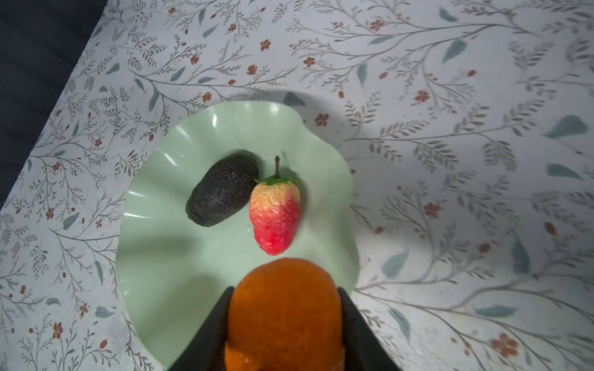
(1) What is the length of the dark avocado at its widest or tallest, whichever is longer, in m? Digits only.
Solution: 0.085
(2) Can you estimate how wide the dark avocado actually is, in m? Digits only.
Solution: 0.049
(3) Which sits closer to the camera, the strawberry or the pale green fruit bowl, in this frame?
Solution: strawberry
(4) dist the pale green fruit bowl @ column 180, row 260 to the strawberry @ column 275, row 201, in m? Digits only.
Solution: 0.130
